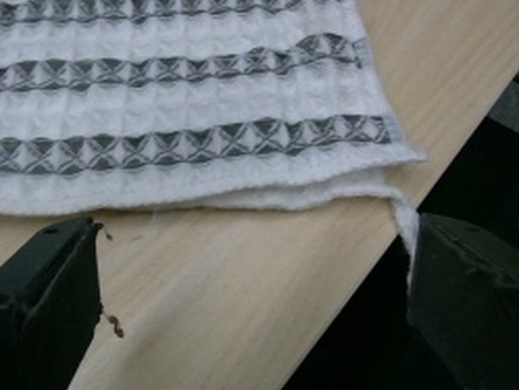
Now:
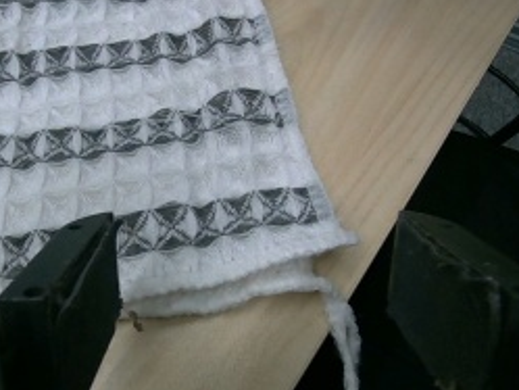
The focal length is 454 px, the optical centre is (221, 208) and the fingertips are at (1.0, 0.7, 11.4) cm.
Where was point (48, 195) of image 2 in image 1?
[161, 107]
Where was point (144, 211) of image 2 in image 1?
[243, 123]
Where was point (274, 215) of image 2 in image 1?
[354, 135]
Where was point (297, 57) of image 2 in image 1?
[371, 17]
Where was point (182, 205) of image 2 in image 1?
[276, 120]
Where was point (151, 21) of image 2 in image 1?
out of view
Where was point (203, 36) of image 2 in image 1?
out of view
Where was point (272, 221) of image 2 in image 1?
[352, 138]
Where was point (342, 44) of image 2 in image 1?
[411, 11]
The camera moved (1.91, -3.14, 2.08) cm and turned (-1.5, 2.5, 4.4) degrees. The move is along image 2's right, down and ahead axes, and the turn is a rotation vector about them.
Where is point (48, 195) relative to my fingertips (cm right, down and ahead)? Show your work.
Same point in image 1: (161, 107)
Lens distortion: small
Corrected for the turn = (161, 107) rotated by (1.5, -2.5, -4.4) degrees = (132, 99)
Disparity in y = 99 - 195 = -96 px
Pixels from centre = 99 - 208 = -109 px
Depth = (focal length * move down - pixels from centre * move ahead) / disparity = (454 * (-3.14) - (-109) * 2.08) / (-96) = (-1425.56 - (-226.72)) / (-96) = -1198.84 / (-96) = 12.5 cm
Right of the camera = (x - centre x) * depth / focal length = (48 - 221) * 12.5 / 454 = -4.8 cm
Down from the camera = (y - centre y) * depth / focal length = (195 - 208) * 12.5 / 454 = -0.4 cm
From the fingertips = (right, down, depth) - fingertips = (-4.8, -0.4, 12.5) - (1.0, 0.7, 11.4) = (-5.8, -1.1, 1.1) cm
Would the fingertips close on that exact spot? no
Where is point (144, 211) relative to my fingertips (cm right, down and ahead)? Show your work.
Same point in image 1: (243, 123)
Lens distortion: small
Corrected for the turn = (243, 123) rotated by (1.5, -2.5, -4.4) degrees = (216, 110)
Disparity in y = 110 - 211 = -101 px
Pixels from centre = 110 - 208 = -98 px
Depth = (focal length * move down - pixels from centre * move ahead) / disparity = (454 * (-3.14) - (-98) * 2.08) / (-101) = (-1425.56 - (-203.84)) / (-101) = -1221.72 / (-101) = 12.1 cm
Right of the camera = (x - centre x) * depth / focal length = (144 - 221) * 12.1 / 454 = -2.1 cm
Down from the camera = (y - centre y) * depth / focal length = (211 - 208) * 12.1 / 454 = 0.1 cm
From the fingertips = (right, down, depth) - fingertips = (-2.1, 0.1, 12.1) - (1.0, 0.7, 11.4) = (-3.1, -0.6, 0.7) cm
Would the fingertips close on that exact spot? maybe
